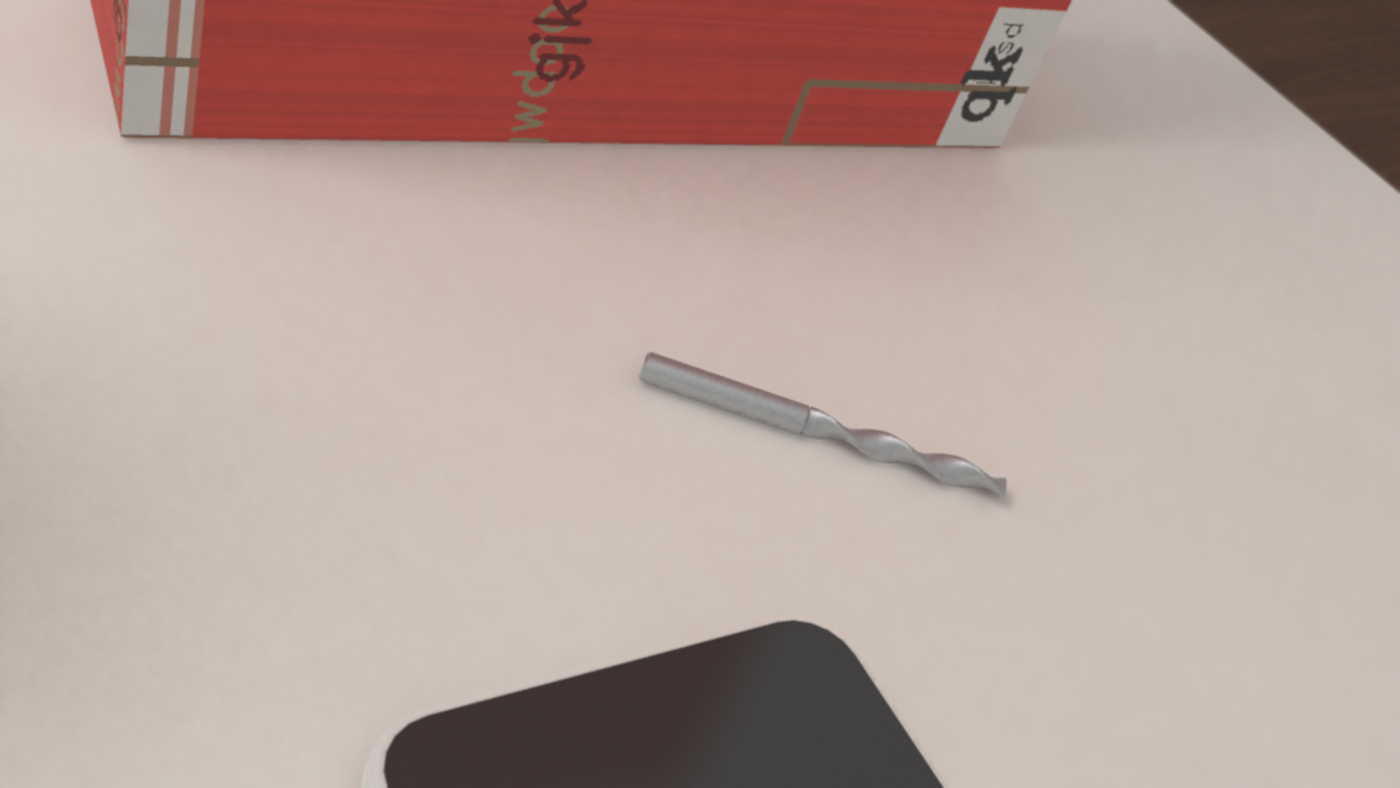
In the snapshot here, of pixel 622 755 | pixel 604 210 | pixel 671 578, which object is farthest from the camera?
pixel 604 210

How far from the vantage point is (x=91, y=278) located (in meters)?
0.26

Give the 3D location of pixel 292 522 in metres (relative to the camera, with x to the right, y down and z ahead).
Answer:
(-0.060, 0.019, 0.236)

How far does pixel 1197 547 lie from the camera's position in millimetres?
291

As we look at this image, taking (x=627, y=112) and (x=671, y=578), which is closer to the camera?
(x=671, y=578)

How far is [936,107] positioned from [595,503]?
0.15 meters

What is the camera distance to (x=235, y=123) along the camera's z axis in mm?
294

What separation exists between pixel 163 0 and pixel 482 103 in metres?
0.06

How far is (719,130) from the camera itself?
33.9cm

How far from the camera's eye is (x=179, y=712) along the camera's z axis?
0.683 feet

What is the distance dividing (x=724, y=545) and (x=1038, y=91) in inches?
7.62

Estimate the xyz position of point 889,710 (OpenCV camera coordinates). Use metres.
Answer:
(0.027, 0.045, 0.232)

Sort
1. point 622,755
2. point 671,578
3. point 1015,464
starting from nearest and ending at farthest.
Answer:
point 622,755, point 671,578, point 1015,464

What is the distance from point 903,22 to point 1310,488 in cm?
12.5

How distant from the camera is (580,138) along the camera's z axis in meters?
0.33

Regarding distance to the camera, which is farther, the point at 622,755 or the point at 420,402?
the point at 420,402

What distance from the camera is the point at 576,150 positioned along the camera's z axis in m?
0.33

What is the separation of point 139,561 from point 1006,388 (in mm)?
163

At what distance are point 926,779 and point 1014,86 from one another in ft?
0.62

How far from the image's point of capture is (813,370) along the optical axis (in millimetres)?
297

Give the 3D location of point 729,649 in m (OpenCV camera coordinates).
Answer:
(0.004, 0.037, 0.231)

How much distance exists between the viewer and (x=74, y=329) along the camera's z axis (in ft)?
0.82

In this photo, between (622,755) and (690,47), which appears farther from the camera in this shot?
(690,47)
